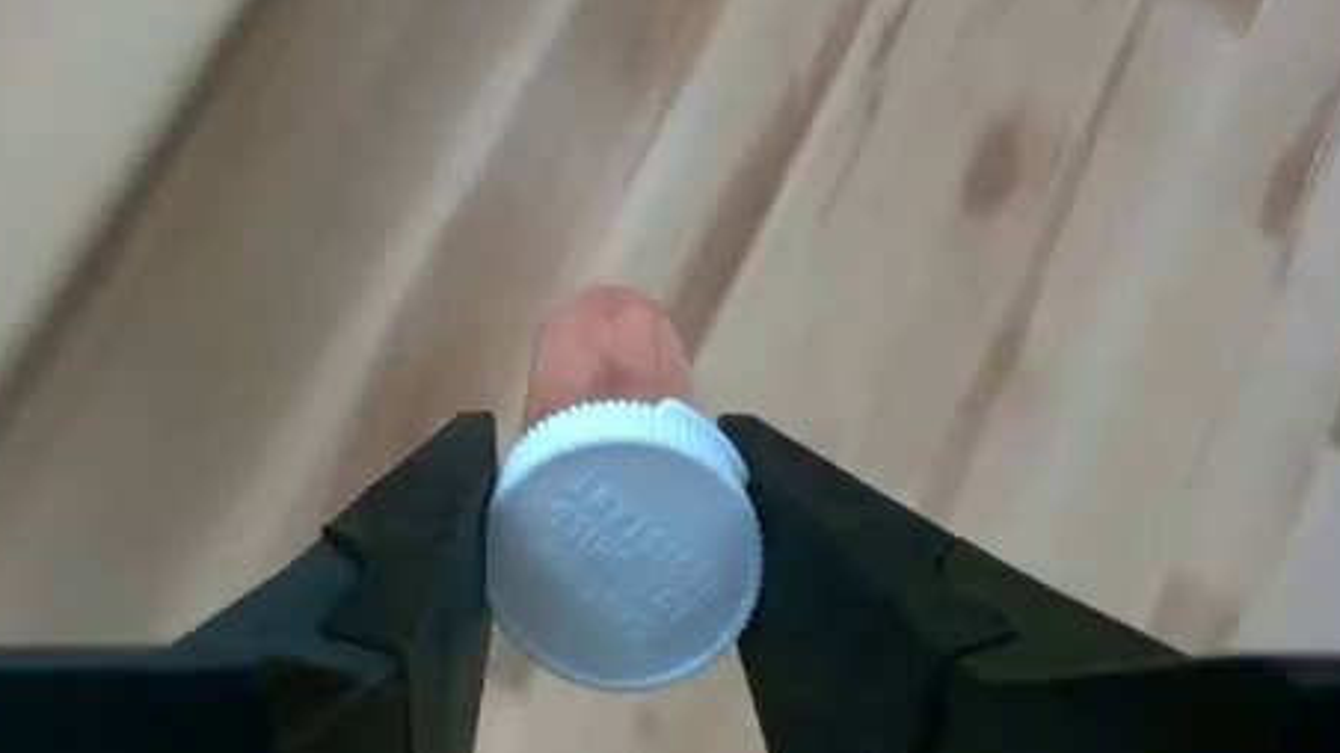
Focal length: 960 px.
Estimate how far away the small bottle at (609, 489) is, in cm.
8.8
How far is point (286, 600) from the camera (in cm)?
6.3
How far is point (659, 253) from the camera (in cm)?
31.9
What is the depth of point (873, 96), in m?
0.334
